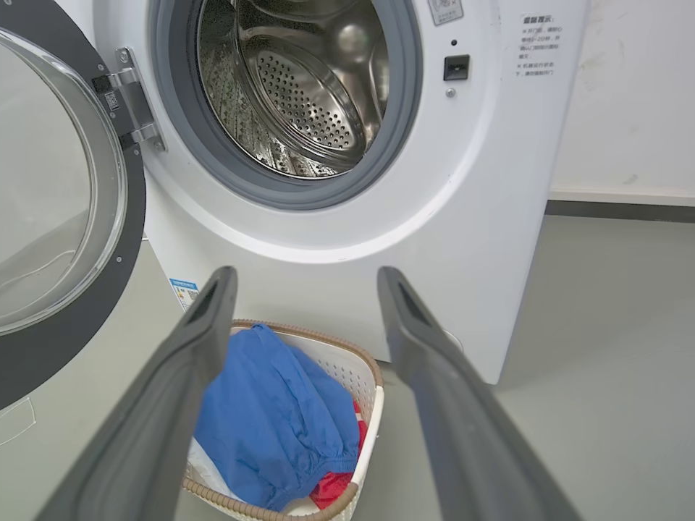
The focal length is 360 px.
Q: Tell me the distance from the viewpoint to the white wall at pixel x=658, y=95. Round it.
A: 80 centimetres
Q: Tell me the distance from the viewpoint to the dark baseboard at pixel x=658, y=212. Round it.
A: 93 centimetres
Q: Tell me the distance from the viewpoint to the spot at x=557, y=252. Round it.
A: 89 centimetres
Q: Tell me the distance from the viewpoint to the spot at x=378, y=396. Round it.
A: 44 centimetres
Q: Tell me the distance from the viewpoint to the spot at x=519, y=380. Round it.
A: 63 centimetres
